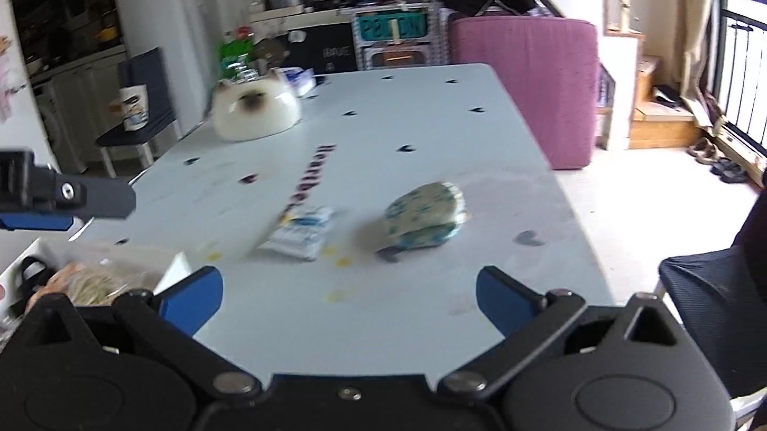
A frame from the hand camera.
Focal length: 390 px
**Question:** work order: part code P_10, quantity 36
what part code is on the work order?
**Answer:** P_10

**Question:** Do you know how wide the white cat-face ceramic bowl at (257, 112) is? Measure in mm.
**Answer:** roughly 112 millimeters

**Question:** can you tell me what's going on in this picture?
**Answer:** a robot gripper is open over a pale table holding a small packet, a patterned rounded item and a white cat-faced object, with chairs and a bright doorway around it.

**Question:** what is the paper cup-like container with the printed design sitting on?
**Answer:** a dark chair

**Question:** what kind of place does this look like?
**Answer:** a room in a home

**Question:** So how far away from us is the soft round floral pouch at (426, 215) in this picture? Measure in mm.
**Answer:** roughly 403 millimeters

